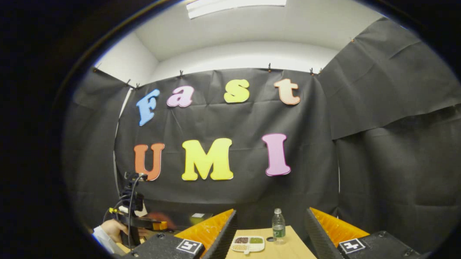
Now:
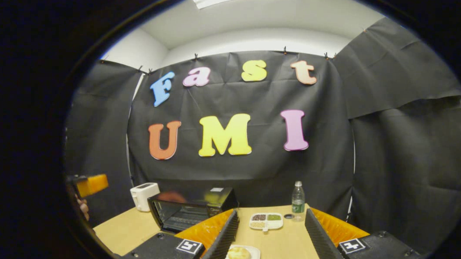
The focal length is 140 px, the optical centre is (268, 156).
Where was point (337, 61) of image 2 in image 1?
[322, 77]
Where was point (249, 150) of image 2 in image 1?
[230, 176]
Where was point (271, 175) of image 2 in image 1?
[253, 200]
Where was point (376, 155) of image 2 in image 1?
[360, 176]
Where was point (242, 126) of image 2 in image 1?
[223, 151]
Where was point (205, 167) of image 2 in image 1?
[188, 191]
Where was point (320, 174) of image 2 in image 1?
[304, 197]
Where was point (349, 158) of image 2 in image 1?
[333, 179]
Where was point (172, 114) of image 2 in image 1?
[156, 135]
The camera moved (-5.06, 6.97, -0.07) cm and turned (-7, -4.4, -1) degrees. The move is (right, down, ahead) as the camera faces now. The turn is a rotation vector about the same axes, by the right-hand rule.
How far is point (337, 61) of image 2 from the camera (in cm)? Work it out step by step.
In image 1: (322, 77)
Lens distortion: too large to triangulate
Estimated depth ≈ 86.4 cm
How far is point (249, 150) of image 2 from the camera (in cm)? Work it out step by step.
In image 1: (230, 176)
Lens distortion: small
With the camera's turn undone = (230, 176) rotated by (7, 4.4, 1) degrees = (241, 158)
Parallax in x = 241 - 249 = -8 px, too small to triangulate
Estimated depth ≈ 88.8 cm
